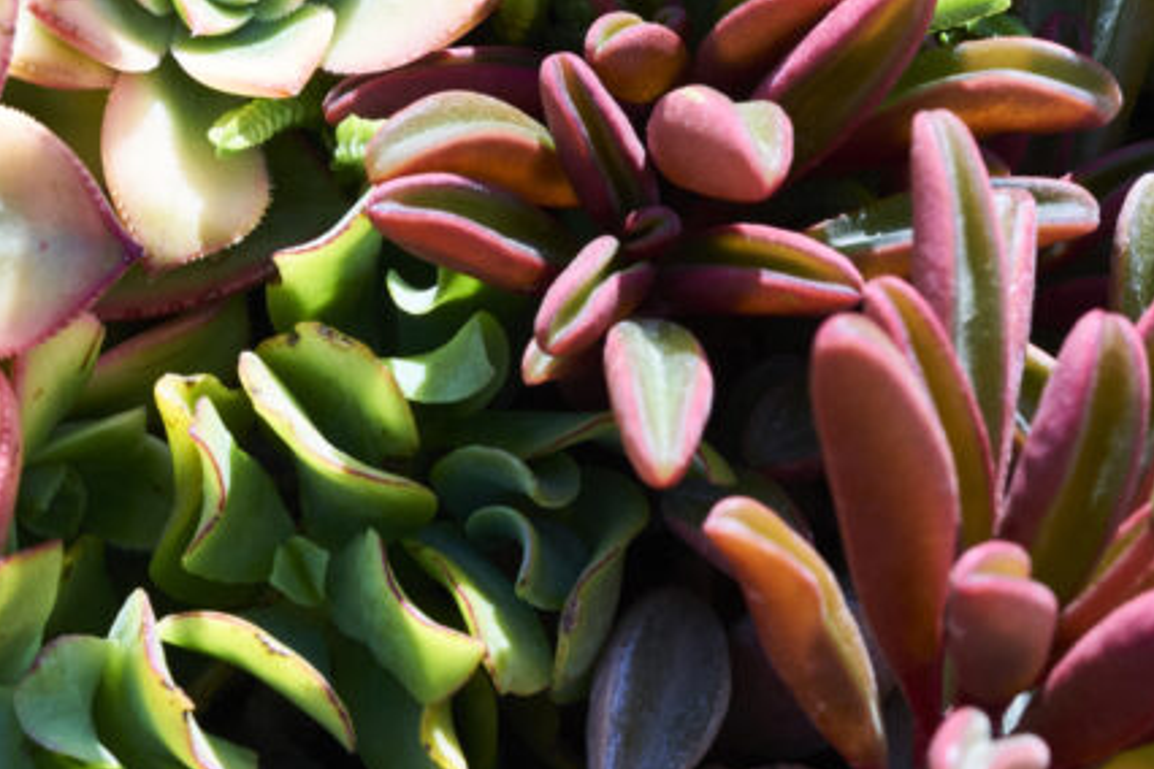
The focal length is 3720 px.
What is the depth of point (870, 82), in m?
0.486
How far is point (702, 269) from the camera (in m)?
0.485
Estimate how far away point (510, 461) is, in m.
0.484
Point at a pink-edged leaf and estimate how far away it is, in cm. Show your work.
Pixel: (889, 494)
Endpoints: (851, 312), (930, 718)
Apparent size = sqrt((930 - 851)**2 + (718 - 312)**2) = 414 px
Real size ~ 4.7 cm
Depth = focal length * real size / apparent size = 3720 * 4.7 / 414 = 42.2 cm
